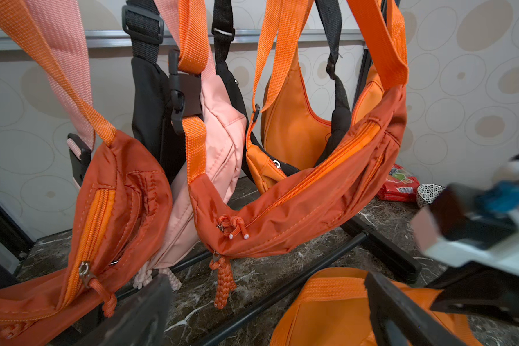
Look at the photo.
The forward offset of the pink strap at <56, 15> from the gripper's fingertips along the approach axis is 12.9 cm.
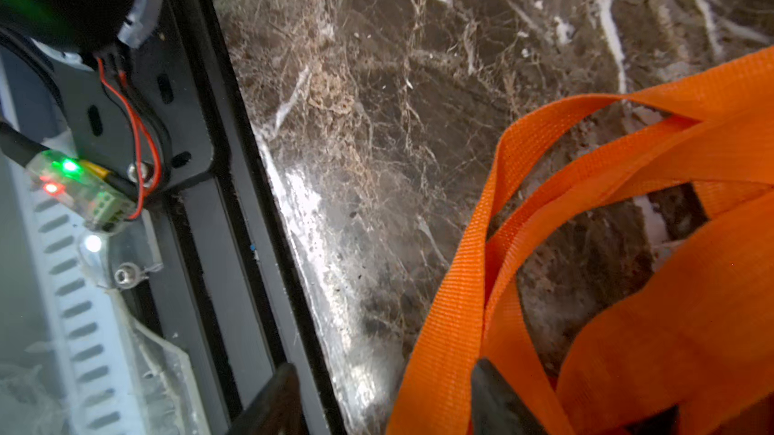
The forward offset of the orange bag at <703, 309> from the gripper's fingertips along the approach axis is 2.4 cm.
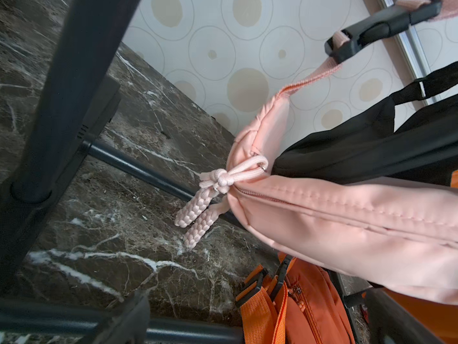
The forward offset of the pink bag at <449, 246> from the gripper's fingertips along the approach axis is 3.0 cm.
